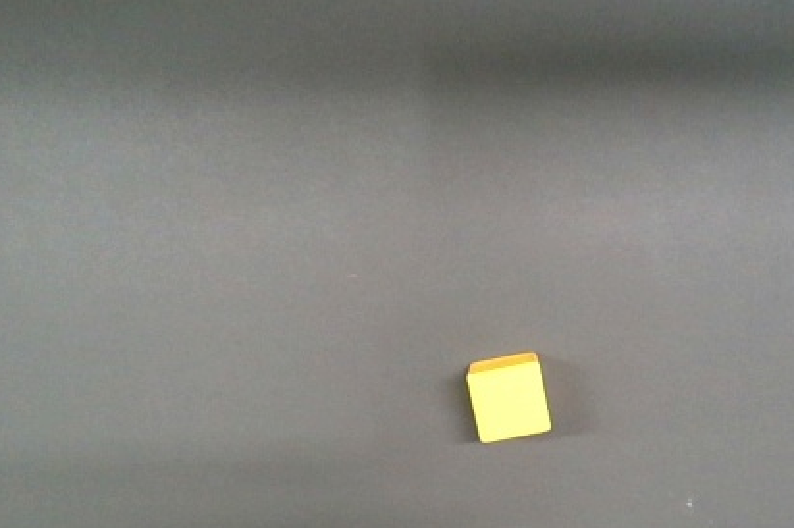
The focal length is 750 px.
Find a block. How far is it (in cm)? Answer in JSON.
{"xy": [509, 399], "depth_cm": 52.0}
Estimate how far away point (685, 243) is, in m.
0.552
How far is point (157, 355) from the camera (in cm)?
57.4
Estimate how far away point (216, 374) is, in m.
0.574
